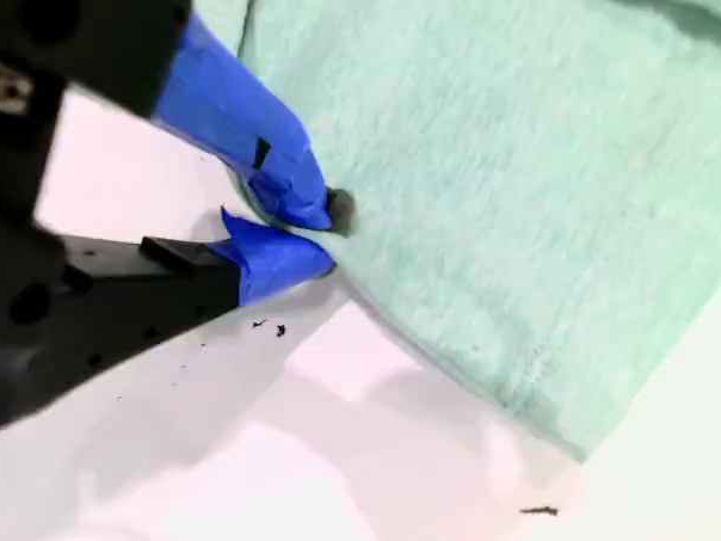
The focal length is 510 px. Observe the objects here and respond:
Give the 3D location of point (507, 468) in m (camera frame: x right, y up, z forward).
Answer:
(0.037, -0.055, 0.131)

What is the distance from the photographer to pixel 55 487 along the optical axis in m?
0.157

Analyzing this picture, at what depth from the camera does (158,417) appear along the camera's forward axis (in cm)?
15.4

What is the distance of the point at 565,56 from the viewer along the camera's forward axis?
0.435 ft

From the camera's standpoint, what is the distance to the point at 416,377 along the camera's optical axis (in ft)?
0.459

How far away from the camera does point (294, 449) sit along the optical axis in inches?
5.67

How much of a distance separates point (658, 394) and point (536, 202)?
5.9 cm

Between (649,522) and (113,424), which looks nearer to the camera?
(649,522)

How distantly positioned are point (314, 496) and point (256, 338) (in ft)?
0.161

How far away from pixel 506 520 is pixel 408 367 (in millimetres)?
46

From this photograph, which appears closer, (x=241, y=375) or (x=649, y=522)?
(x=649, y=522)

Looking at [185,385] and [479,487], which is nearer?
[479,487]

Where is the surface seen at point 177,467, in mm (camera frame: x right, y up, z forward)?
(-51, -60, 150)

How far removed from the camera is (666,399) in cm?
12.5

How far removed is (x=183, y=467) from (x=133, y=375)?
3.3 centimetres

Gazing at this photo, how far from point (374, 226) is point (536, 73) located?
62 millimetres

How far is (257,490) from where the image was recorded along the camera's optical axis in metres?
0.144

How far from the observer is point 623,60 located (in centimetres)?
13.0

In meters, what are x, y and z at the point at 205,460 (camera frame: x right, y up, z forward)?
(-0.042, -0.058, 0.149)

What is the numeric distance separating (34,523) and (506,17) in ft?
0.664

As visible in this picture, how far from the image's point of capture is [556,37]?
13.3cm
